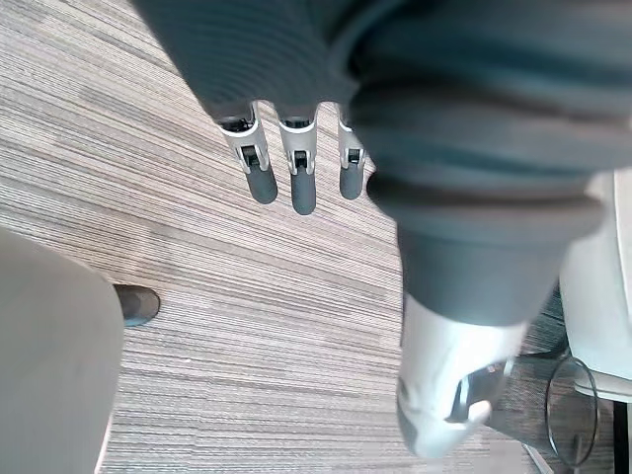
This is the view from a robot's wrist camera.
Can you measure the spot at (340, 395) to the spot at (256, 70)?
[A] 134.1 centimetres [B] 65.2 centimetres [C] 31.6 centimetres [D] 15.4 centimetres
B
How far away does the spot at (193, 192) sit from the point where this was shot?
[A] 52.5 centimetres [B] 79.8 centimetres
A
is the spot at (340, 395) more distant from the lens than the spot at (258, 436)
[A] No [B] Yes
B
